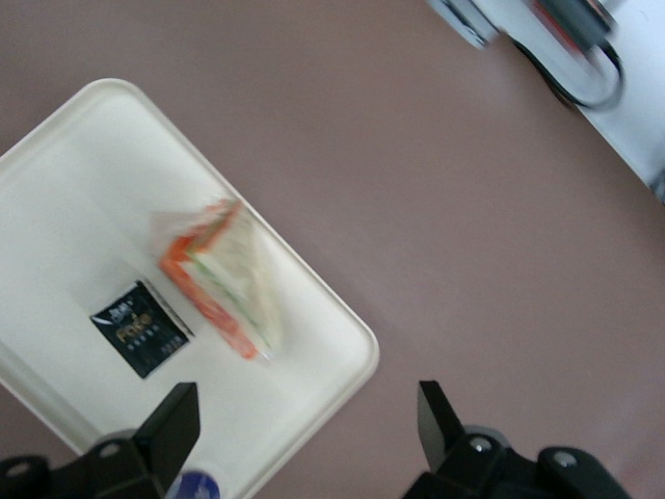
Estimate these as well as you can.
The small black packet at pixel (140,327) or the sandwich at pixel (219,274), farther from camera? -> The small black packet
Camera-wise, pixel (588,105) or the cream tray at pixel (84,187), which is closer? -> The cream tray at pixel (84,187)
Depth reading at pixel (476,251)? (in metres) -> 0.422 m
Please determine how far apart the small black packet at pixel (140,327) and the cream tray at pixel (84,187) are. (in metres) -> 0.145 m
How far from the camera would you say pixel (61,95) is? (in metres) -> 0.374 m
